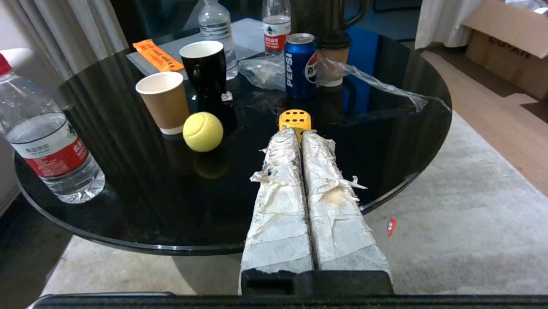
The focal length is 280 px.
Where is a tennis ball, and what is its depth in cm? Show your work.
Location: (202, 128)
Opposite edges: (182, 132), (222, 132)
Apparent size = 222 - 182 = 40 px
Actual size ≈ 6.3 cm
Distance from the camera = focal length · actual size / apparent size = 280 · 6.3 / 40 = 44.1 cm
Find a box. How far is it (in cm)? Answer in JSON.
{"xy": [507, 49], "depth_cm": 136.8}
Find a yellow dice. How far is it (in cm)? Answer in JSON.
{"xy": [293, 117], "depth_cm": 44.4}
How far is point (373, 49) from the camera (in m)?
0.74
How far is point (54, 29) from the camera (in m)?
1.32
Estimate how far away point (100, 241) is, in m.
0.36
